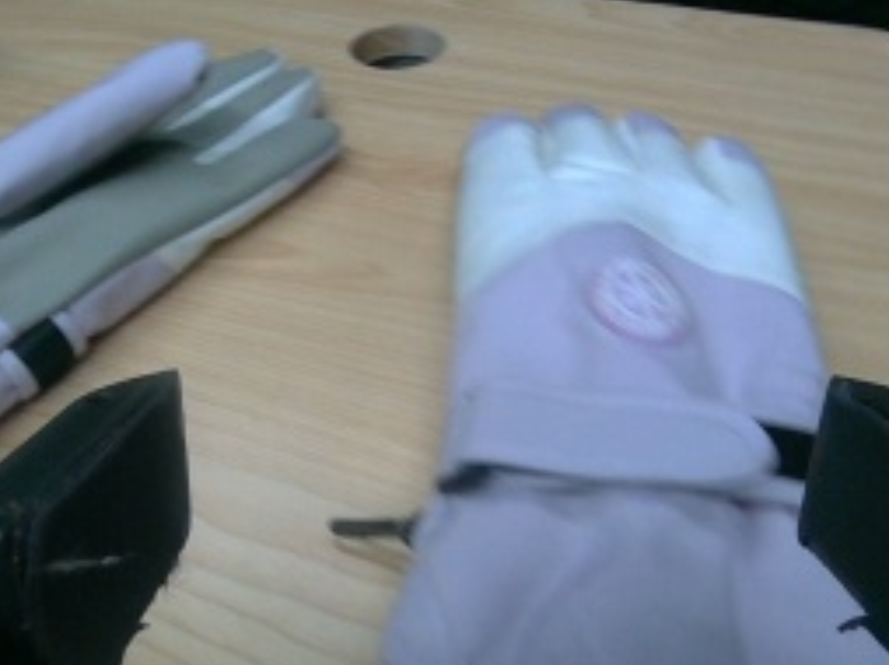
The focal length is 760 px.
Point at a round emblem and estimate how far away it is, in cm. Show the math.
Location: (631, 295)
Edge pixels: (592, 290), (685, 308)
Size in pixels = √((685 − 592)² + (308 − 290)²) = 95 px
True size ≈ 2.6 cm
Distance from the camera = focal length × true size ÷ size in pixels = 760 × 2.6 ÷ 95 = 20.8 cm
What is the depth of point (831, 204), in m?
0.292
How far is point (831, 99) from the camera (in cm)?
34.3
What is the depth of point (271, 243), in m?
0.292
